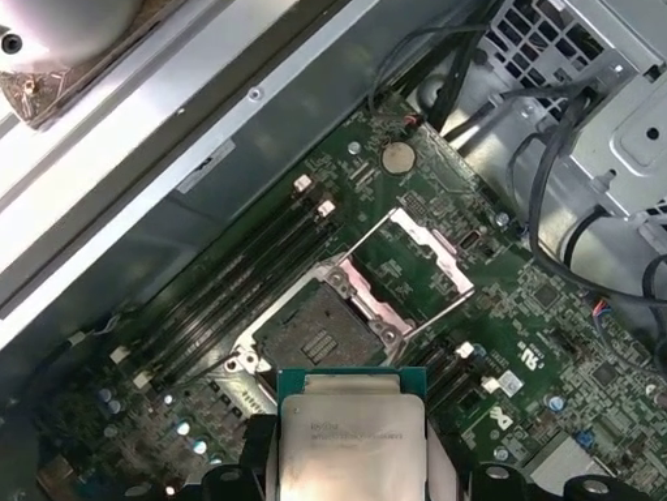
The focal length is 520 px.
<question>Is the cpu at (353, 450) nearer to the point the photo was taken from than the cover at (440, 247)?</question>
<answer>yes</answer>
<question>I'm wondering how far the cover at (440, 247) is from the surface at (42, 328).</question>
<answer>The distance is about 8.5 inches.</answer>
<question>What is the direct line distance between the cpu at (353, 450) and the surface at (308, 133)?</question>
<answer>About 7.4 inches, straight-line.</answer>
<question>How far does the surface at (42, 328) lie from the point of view of this shot?</question>
<answer>Its depth is about 8.7 inches.</answer>
<question>is the surface at (308, 133) nearer to camera compared to the surface at (14, 155)</question>
<answer>yes</answer>
<question>Check: the surface at (568, 350) nearer than 22 inches to camera?</question>
<answer>yes</answer>
<question>How distant is the surface at (298, 495) from the surface at (568, 350)?</question>
<answer>I get 8.8 inches.</answer>
